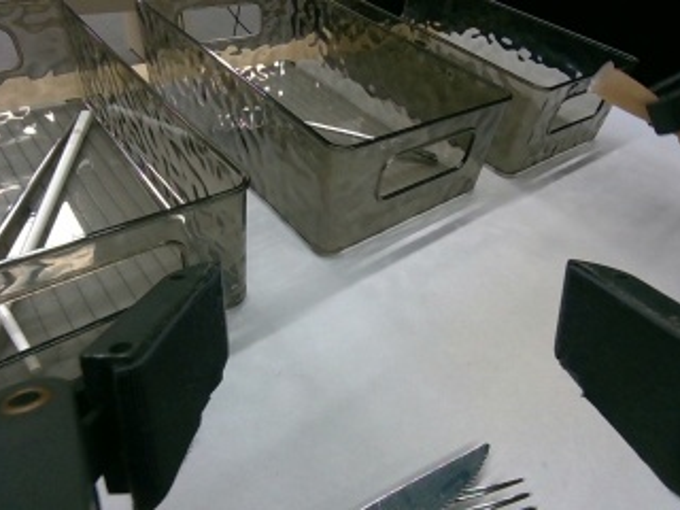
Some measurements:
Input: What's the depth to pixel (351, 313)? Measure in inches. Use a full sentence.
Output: Along the camera's viewing axis, pixel (351, 313) is 9.9 in out.
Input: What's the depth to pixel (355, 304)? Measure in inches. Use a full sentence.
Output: Along the camera's viewing axis, pixel (355, 304) is 10.1 in out.
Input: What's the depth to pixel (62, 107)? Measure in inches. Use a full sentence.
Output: Along the camera's viewing axis, pixel (62, 107) is 14.4 in out.
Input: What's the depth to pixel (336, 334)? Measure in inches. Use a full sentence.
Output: Along the camera's viewing axis, pixel (336, 334) is 9.5 in out.
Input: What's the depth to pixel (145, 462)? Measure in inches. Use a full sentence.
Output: Along the camera's viewing axis, pixel (145, 462) is 2.6 in out.
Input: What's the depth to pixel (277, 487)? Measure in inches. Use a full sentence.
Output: Along the camera's viewing axis, pixel (277, 487) is 7.2 in out.
